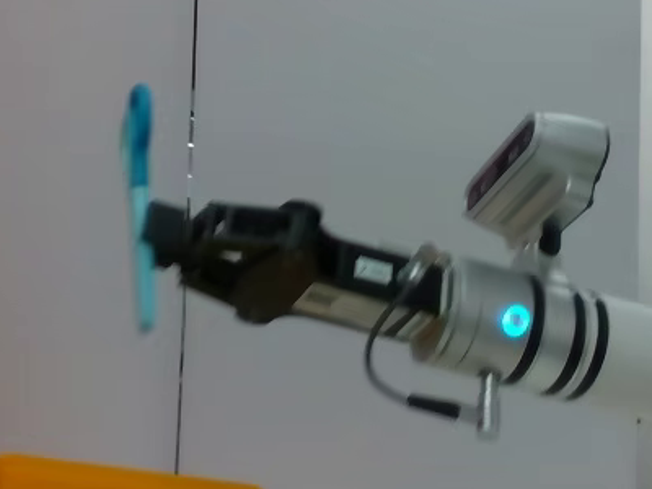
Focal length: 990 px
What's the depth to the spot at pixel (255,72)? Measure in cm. 91.7 cm
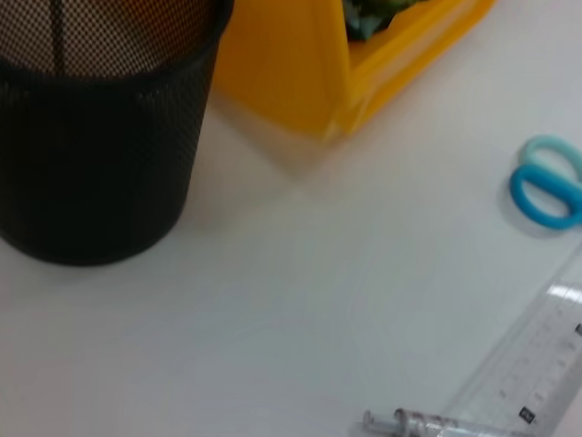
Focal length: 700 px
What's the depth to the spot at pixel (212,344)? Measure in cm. 32.8 cm
